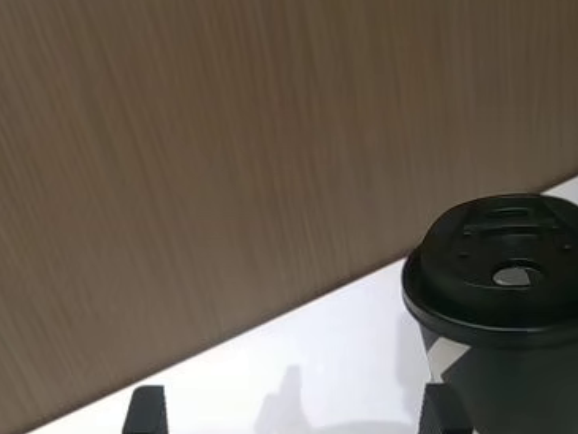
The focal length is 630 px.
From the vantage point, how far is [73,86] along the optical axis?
0.33 meters

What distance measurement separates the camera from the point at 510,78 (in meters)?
0.47

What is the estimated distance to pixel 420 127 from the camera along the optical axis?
0.45 meters

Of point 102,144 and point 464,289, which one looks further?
point 102,144

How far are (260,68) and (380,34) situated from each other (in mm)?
86

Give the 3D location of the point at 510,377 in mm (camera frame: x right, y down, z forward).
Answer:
(85, 61, 235)

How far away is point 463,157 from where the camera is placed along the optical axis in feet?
1.55

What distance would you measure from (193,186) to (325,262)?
0.381 ft

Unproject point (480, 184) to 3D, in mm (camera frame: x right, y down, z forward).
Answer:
(148, -24, 490)

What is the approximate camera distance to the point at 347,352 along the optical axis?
378 millimetres

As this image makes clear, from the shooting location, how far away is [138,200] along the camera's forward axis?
36.2cm

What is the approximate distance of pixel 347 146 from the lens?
1.380ft

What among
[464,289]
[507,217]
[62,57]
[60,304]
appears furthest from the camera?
[60,304]

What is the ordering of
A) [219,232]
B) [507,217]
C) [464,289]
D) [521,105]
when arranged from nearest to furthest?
[464,289] → [507,217] → [219,232] → [521,105]

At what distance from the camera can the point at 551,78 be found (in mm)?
490

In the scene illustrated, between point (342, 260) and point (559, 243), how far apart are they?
0.21 meters

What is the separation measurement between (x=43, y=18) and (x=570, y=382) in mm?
290

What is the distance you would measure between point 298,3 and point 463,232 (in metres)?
0.18

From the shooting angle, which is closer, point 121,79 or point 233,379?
point 121,79

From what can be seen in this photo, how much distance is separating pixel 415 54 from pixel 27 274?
11.03 inches

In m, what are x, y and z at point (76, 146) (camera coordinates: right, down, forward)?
(-0.114, -0.037, 0.337)

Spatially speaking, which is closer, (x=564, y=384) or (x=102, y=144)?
(x=564, y=384)

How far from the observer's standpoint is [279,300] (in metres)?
0.43
